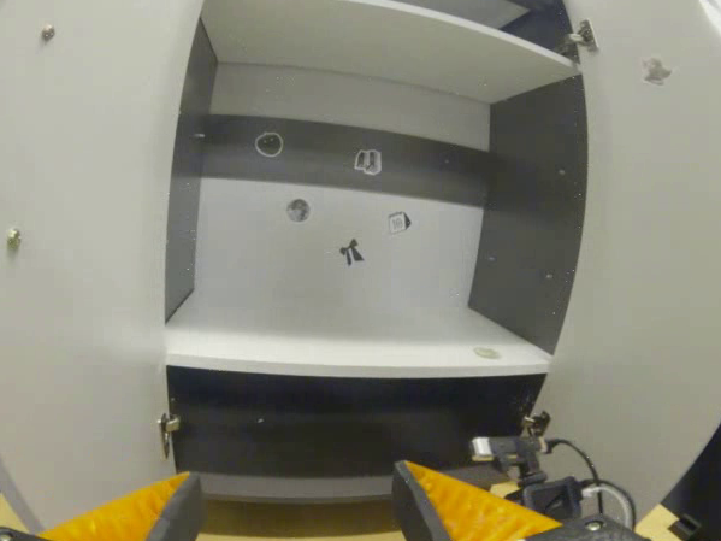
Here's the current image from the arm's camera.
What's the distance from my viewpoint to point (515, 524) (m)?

0.083m.

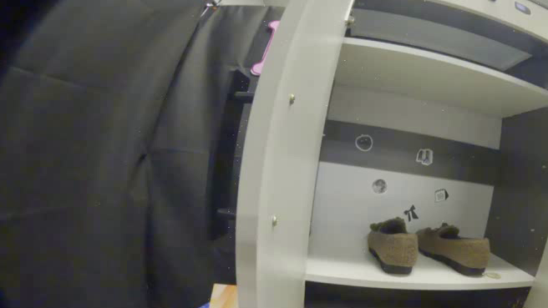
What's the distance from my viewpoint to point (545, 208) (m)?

0.352m.

